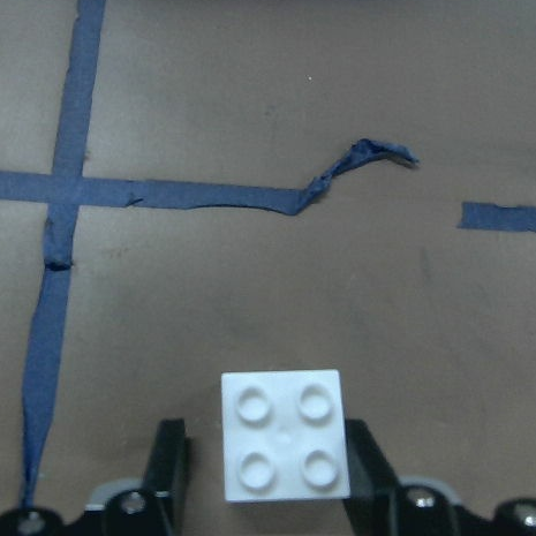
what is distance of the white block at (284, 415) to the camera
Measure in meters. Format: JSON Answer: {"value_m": 0.143}
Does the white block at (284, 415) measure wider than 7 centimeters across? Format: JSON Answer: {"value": false}
